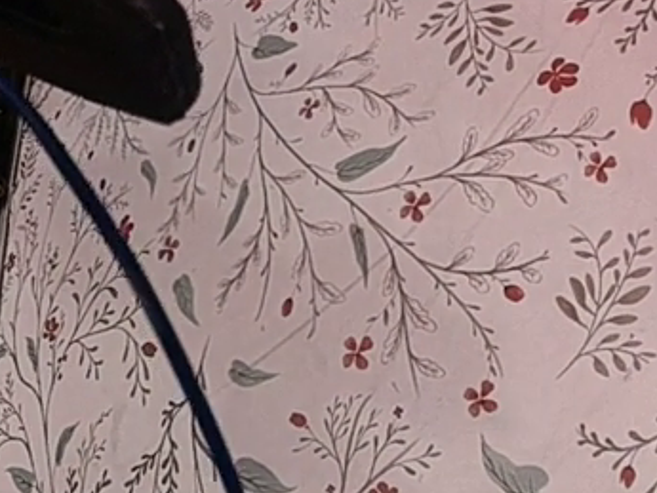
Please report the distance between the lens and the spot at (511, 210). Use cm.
23.5 centimeters

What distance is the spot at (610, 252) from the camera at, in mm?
208 millimeters

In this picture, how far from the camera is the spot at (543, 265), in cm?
22.0 centimeters

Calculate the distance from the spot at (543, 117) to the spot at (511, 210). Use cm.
4.0 centimeters

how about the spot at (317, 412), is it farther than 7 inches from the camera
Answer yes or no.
yes

